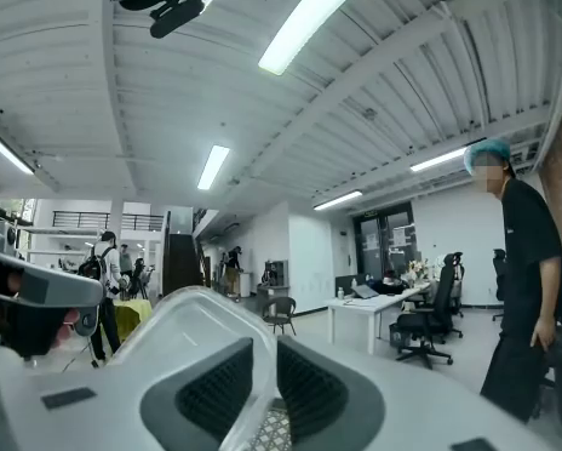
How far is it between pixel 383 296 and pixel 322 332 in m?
1.425

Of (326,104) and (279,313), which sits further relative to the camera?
(279,313)

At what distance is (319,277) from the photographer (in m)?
4.571

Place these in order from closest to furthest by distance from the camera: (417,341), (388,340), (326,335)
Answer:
(417,341) < (388,340) < (326,335)

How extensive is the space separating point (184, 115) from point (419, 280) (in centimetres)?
431.6

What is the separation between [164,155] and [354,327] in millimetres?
4370

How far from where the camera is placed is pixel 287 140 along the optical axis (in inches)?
91.61

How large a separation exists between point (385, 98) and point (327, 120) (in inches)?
29.68

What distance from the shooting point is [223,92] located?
1.687 metres

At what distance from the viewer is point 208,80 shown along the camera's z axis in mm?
1511

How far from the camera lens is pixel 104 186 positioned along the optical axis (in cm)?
283.9

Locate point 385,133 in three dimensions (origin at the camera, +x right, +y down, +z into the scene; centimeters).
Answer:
(152.9, -135.1, 241.0)

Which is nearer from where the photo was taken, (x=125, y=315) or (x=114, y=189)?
(x=125, y=315)

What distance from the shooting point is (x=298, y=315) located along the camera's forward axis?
13.054 feet

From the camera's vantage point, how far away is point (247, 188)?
3990 mm

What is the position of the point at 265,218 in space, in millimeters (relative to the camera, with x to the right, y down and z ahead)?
(-422, -192, 5141)

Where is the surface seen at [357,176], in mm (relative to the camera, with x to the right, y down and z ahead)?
(1604, -1039, 3706)

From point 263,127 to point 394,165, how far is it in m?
2.440

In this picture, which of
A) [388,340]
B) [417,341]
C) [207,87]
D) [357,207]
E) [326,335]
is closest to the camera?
[207,87]

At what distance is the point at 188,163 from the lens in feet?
8.998

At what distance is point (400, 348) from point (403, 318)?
480 millimetres

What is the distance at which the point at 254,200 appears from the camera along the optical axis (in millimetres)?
4666

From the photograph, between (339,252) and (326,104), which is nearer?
(326,104)
